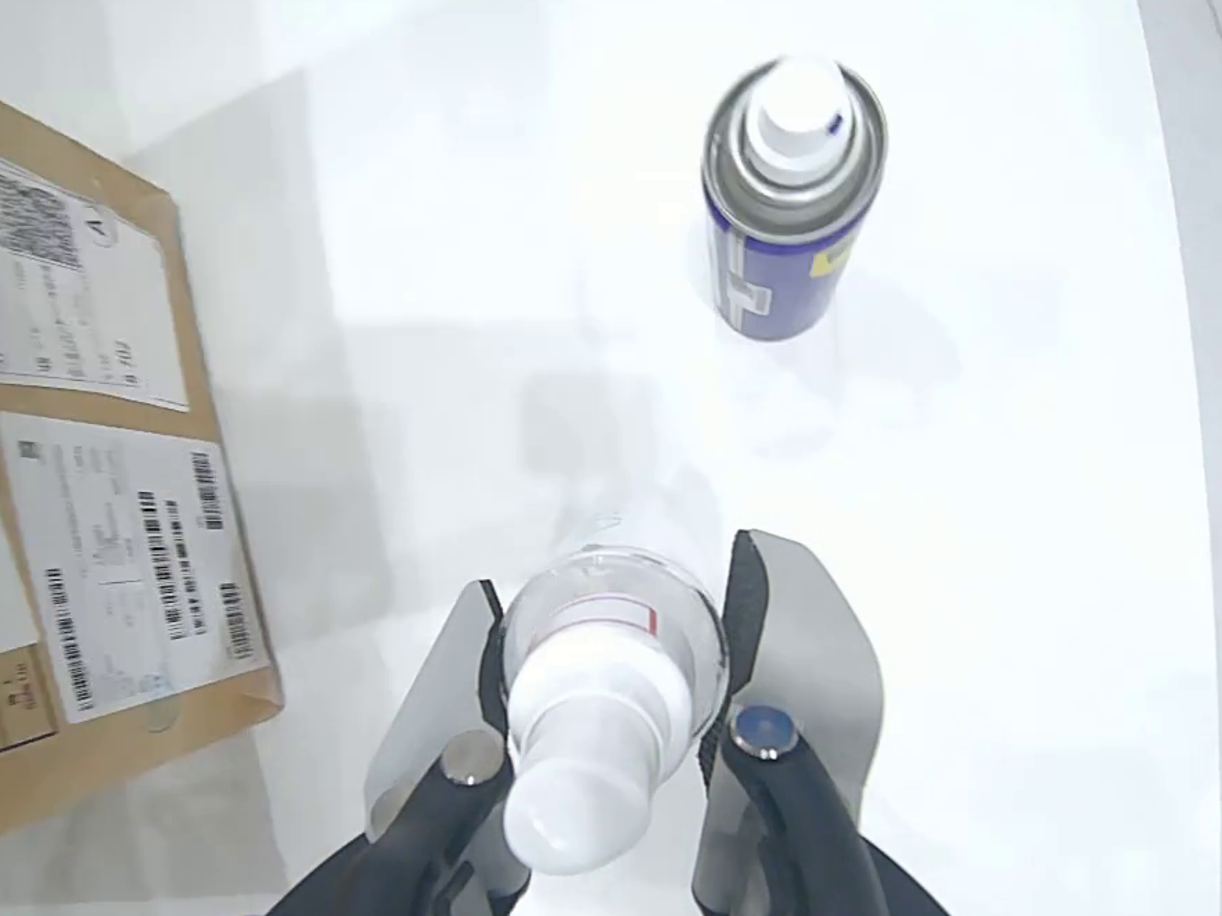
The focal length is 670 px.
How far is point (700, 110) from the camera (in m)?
0.25
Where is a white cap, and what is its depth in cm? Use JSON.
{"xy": [797, 117], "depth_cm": 13.8}
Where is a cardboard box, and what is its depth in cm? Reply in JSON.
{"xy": [14, 615], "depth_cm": 19.3}
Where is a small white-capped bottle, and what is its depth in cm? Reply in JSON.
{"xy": [611, 640], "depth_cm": 9.1}
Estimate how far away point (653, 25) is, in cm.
24.9
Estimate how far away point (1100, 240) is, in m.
0.23
